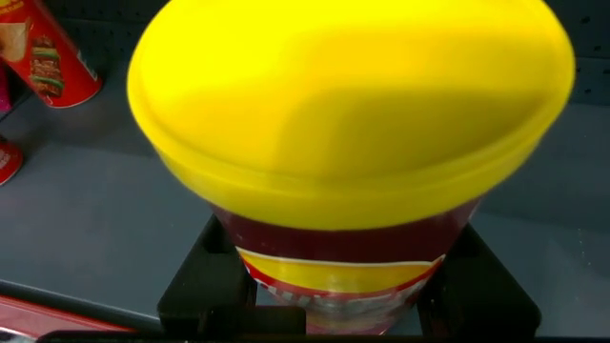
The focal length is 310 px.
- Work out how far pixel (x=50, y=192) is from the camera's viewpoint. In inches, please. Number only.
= 11.2
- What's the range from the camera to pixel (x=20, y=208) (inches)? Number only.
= 10.9
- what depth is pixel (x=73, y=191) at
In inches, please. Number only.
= 11.2
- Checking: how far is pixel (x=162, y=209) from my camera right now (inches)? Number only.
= 10.7
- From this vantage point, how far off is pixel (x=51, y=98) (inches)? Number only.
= 13.3
